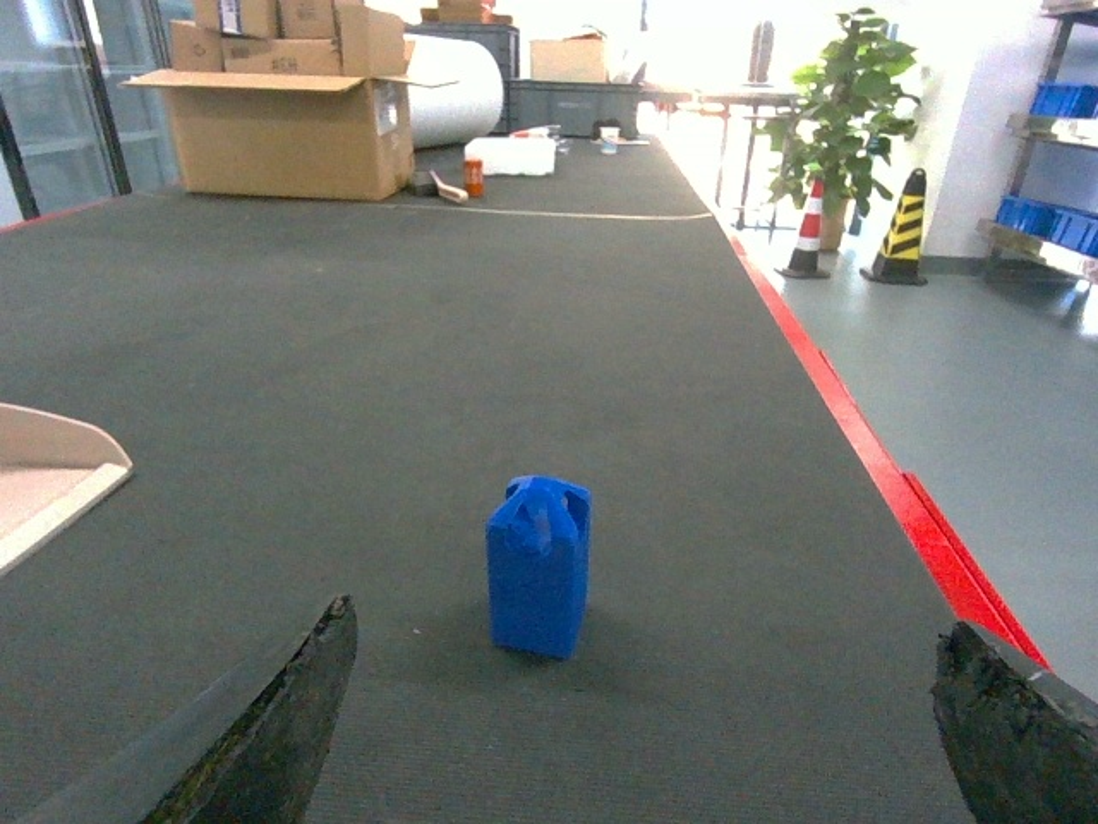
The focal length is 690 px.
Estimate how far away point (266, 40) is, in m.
1.354
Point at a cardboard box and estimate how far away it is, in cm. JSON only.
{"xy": [196, 47], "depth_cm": 139.3}
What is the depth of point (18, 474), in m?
0.495
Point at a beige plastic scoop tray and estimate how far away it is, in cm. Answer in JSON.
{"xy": [62, 464], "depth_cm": 50.4}
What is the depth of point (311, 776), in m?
0.086
